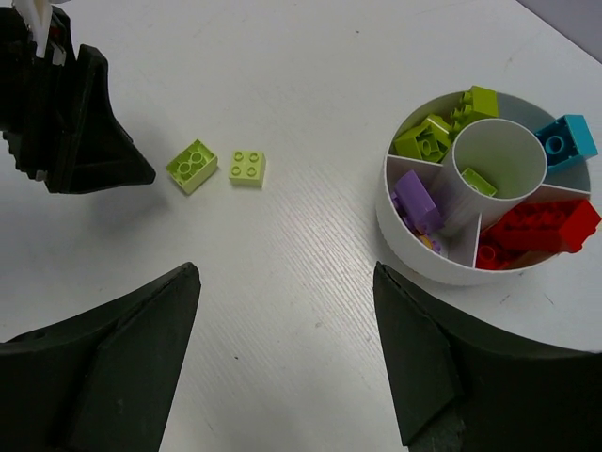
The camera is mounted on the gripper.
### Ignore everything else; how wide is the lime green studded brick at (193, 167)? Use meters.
0.049 m.

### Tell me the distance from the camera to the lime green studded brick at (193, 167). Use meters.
0.381 m.

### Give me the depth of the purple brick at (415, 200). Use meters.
0.251 m.

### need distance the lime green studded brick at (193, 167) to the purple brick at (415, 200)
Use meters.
0.234 m.

